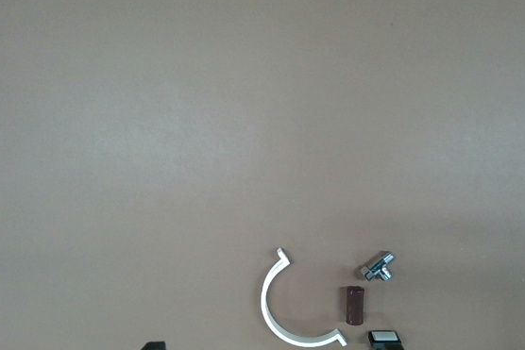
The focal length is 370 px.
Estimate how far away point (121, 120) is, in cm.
58.2
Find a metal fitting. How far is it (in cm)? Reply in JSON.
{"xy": [375, 268], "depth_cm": 61.1}
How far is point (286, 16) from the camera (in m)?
0.569
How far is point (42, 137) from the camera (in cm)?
58.2
